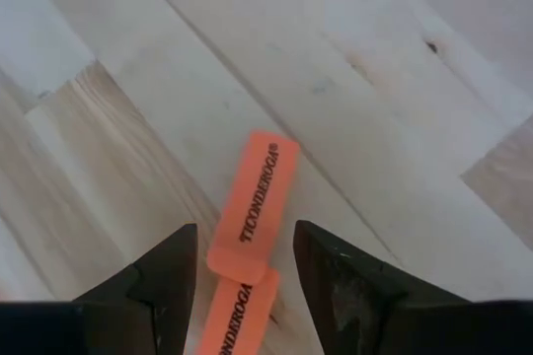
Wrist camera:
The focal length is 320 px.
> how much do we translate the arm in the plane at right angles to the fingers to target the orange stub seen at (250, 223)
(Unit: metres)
0.001 m right, 0.001 m up.
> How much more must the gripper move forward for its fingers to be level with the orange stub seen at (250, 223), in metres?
~0.008 m.
